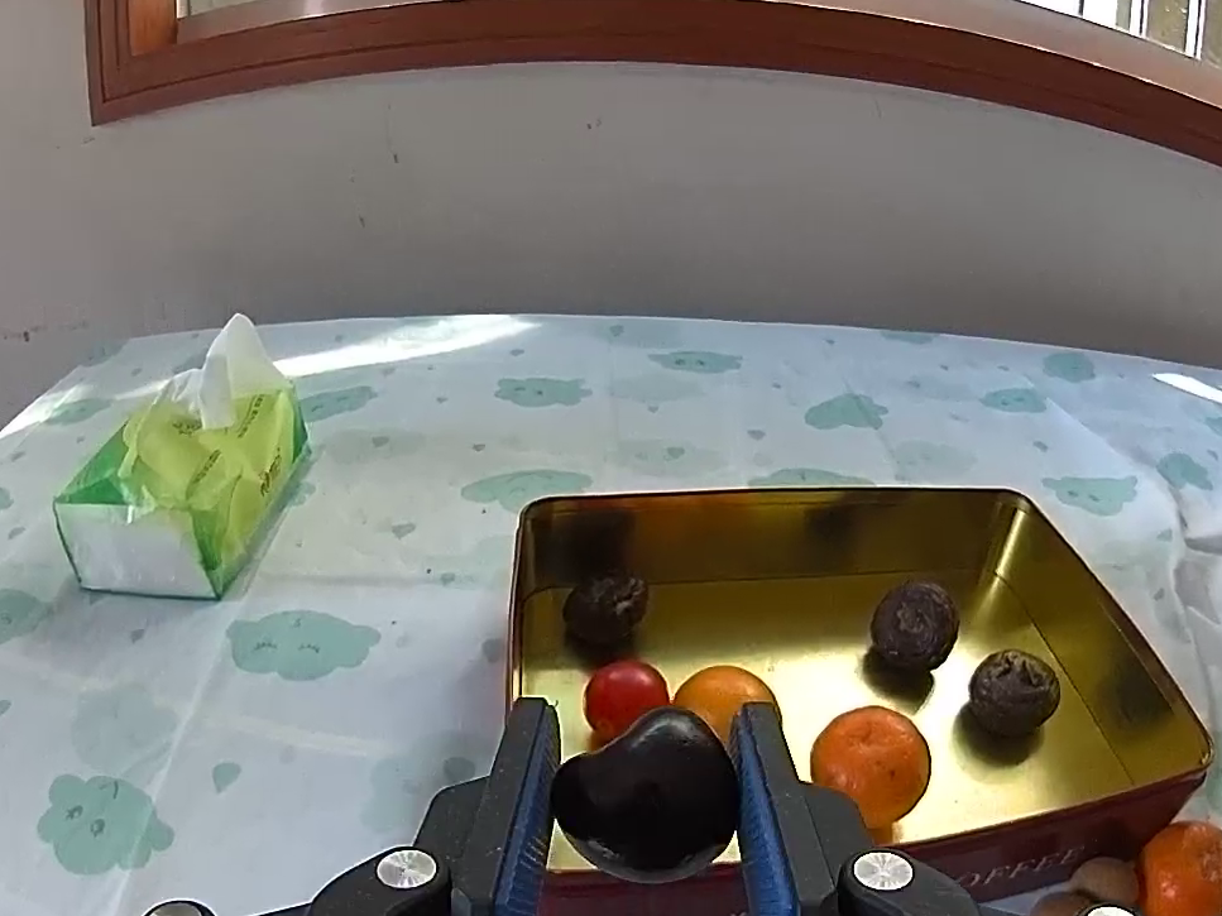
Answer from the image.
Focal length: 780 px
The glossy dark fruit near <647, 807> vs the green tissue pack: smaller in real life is the glossy dark fruit.
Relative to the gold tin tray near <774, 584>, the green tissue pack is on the left in the image.
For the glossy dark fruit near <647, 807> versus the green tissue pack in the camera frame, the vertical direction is down.
